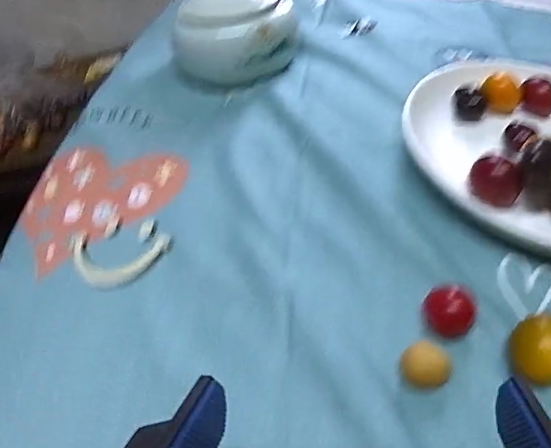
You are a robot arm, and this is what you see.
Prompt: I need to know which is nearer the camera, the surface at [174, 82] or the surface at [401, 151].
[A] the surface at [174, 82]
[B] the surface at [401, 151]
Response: [B] the surface at [401, 151]

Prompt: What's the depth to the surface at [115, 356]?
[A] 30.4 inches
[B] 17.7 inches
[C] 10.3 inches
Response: [C] 10.3 inches

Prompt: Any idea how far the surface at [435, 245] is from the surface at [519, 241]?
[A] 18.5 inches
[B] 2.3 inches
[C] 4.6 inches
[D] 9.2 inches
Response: [B] 2.3 inches

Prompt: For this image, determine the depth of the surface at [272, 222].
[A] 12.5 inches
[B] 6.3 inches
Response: [A] 12.5 inches

